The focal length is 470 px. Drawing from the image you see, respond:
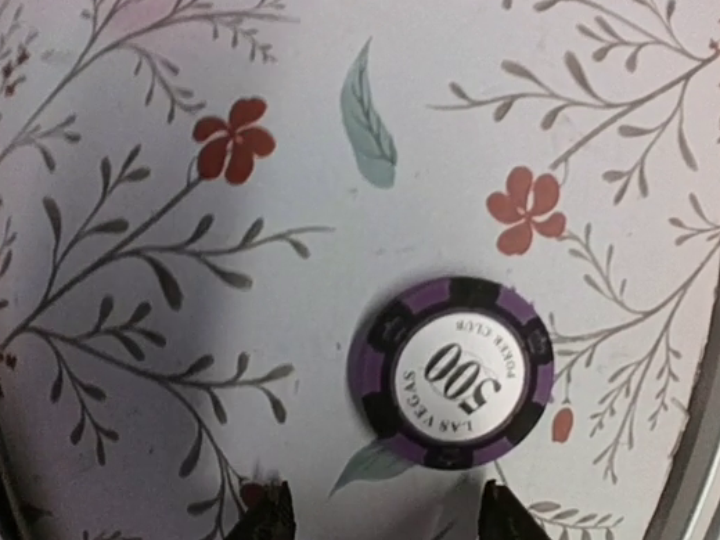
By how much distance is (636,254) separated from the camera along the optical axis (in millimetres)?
95

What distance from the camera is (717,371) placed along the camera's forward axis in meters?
0.10

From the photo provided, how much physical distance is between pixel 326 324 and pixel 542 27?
8.3cm

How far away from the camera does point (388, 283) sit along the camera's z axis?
0.10 metres

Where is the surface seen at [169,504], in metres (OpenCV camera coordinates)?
(-0.045, 0.055, 0.096)

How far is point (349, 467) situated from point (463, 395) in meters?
0.03

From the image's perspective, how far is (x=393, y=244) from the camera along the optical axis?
0.309 ft

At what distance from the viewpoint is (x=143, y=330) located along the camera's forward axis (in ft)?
0.31

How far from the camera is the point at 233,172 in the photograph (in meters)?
0.09

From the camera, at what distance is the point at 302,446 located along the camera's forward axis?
0.10 meters

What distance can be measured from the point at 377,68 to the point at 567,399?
0.08 metres

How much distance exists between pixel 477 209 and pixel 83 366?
3.68 inches

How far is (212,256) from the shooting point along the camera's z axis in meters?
0.09

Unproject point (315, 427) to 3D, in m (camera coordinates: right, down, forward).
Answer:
(-0.010, 0.033, 0.095)

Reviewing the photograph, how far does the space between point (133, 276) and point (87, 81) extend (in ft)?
0.15

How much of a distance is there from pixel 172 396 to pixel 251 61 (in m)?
0.07

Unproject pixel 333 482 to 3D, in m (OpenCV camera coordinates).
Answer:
(-0.006, 0.046, 0.096)

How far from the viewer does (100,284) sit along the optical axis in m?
0.09
